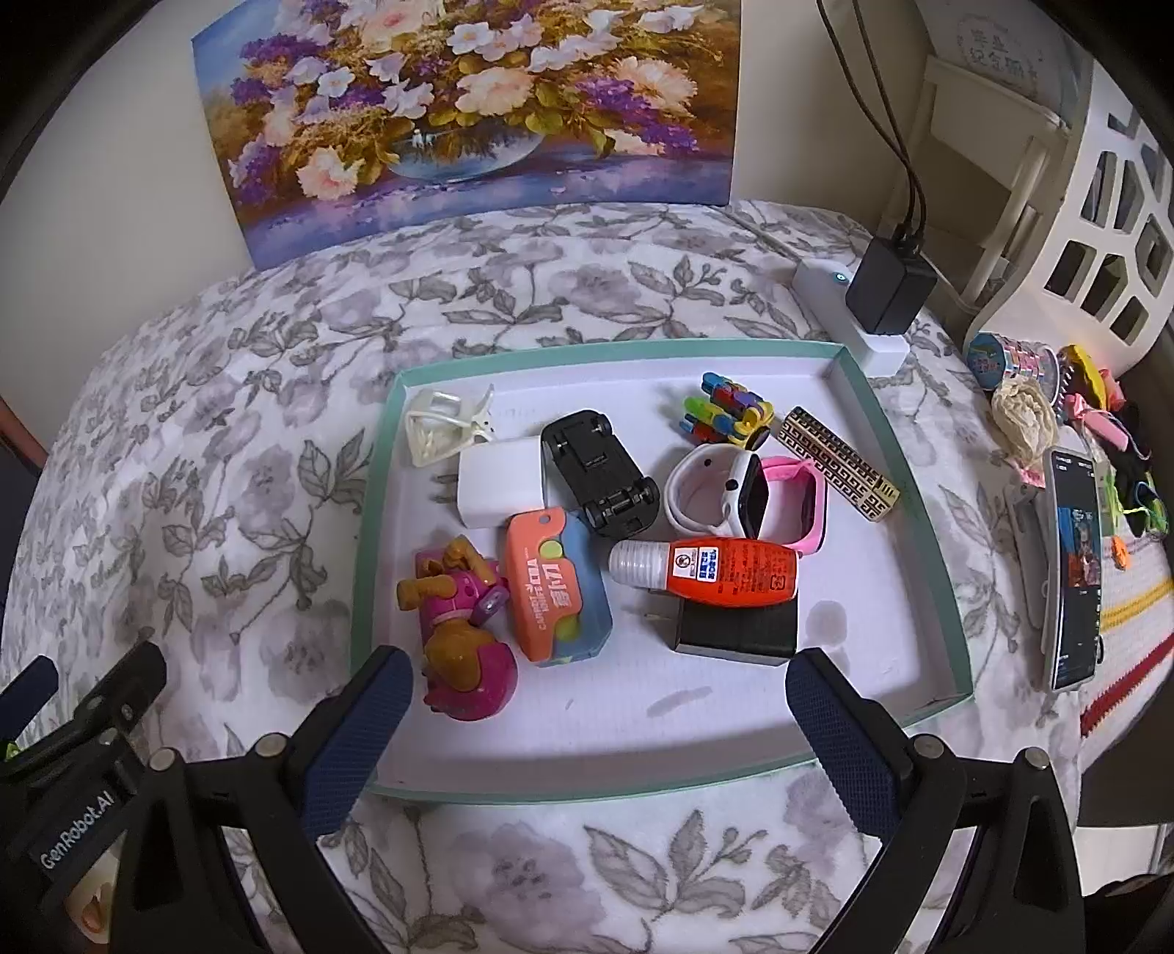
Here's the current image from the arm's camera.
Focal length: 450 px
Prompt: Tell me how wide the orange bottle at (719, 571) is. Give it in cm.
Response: 2.5 cm

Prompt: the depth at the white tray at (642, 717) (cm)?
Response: 18.7 cm

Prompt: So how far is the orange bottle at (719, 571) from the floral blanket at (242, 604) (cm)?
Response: 27.2 cm

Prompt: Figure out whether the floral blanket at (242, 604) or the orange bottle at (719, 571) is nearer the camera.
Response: the orange bottle

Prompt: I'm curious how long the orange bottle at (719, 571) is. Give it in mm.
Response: 74 mm

